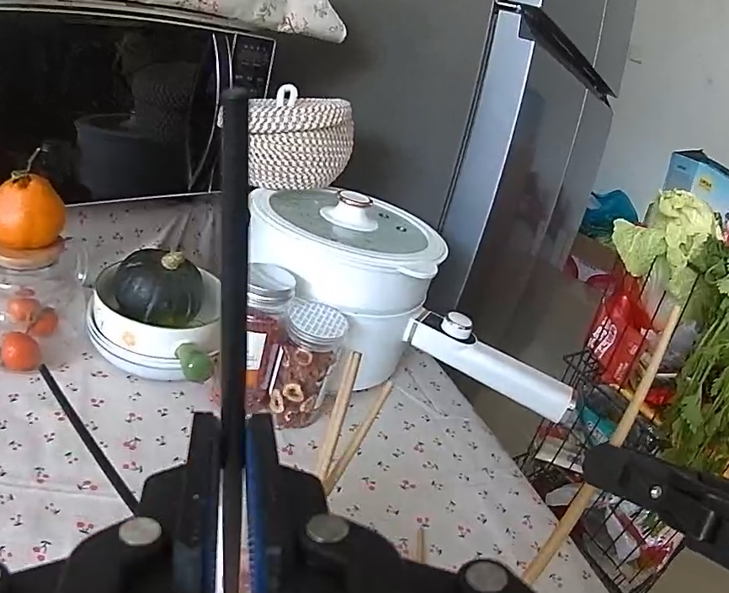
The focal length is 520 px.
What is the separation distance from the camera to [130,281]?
0.490 meters

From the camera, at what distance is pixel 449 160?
0.765 m

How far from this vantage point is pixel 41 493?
1.090ft

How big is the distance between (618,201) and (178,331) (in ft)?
8.534

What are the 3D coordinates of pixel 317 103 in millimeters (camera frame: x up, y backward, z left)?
(229, -587, 48)

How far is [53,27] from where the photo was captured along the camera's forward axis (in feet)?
1.396

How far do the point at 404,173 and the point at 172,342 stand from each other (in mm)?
489

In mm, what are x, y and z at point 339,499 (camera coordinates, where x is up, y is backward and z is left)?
(-185, -452, 16)

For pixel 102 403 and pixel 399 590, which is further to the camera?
pixel 102 403

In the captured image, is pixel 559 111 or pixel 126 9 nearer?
pixel 126 9

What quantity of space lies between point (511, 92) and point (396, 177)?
0.783ft

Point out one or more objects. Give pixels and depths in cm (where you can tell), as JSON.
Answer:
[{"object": "black chopstick", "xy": [231, 275]}, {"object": "long handle", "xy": [499, 370], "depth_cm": 54.9}, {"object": "orange", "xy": [26, 214], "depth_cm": 39.2}, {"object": "squash", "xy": [162, 308], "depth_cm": 49.3}]

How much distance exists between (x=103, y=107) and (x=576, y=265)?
2575 mm

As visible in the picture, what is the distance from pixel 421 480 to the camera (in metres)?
0.506

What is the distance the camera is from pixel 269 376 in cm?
50.1

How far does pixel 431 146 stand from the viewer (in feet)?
2.551

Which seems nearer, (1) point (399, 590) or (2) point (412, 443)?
(1) point (399, 590)

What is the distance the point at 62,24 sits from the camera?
1.419 ft
